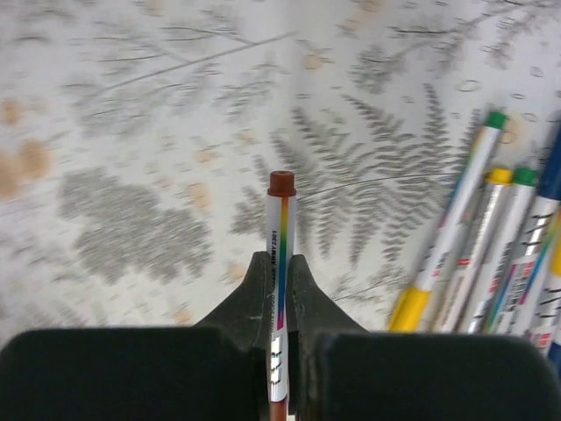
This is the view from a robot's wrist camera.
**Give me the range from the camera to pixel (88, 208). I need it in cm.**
Its depth is about 28.2 cm.

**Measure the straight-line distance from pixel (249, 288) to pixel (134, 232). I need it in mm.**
Close to 198 mm.

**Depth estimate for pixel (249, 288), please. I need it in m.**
Pixel (249, 288) sits about 0.102 m away.

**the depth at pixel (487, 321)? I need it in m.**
Pixel (487, 321) sits about 0.207 m away.

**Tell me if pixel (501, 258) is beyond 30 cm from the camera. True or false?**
false

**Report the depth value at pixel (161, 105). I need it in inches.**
It's 9.7 in away.

